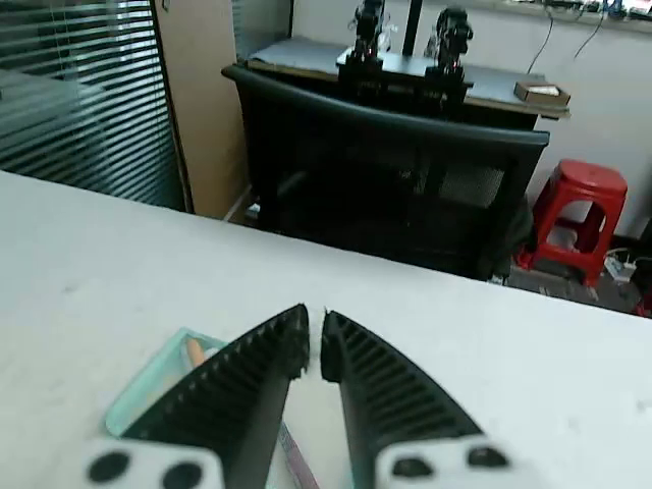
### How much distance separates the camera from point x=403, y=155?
around 630 mm

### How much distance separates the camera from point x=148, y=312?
around 498 mm

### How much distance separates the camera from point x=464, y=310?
around 563 mm

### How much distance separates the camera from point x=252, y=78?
around 633 mm

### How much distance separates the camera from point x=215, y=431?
around 87 mm

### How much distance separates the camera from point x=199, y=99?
around 1238 mm

